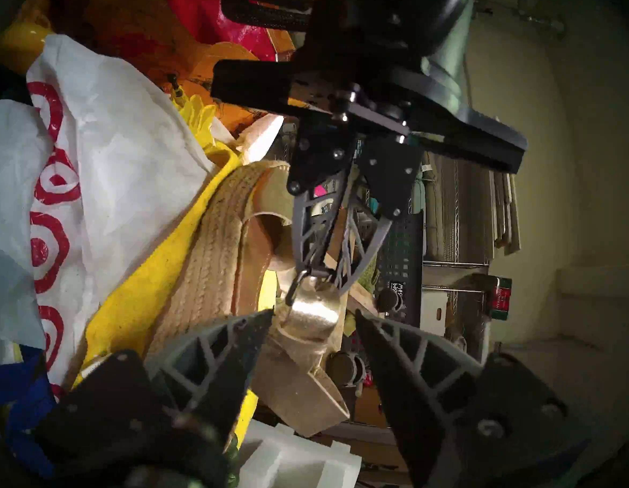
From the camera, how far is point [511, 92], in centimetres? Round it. 243
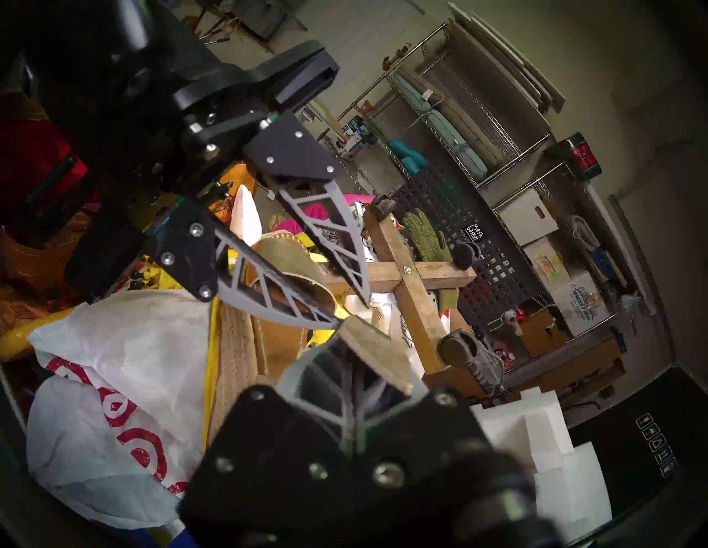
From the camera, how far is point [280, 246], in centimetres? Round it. 27
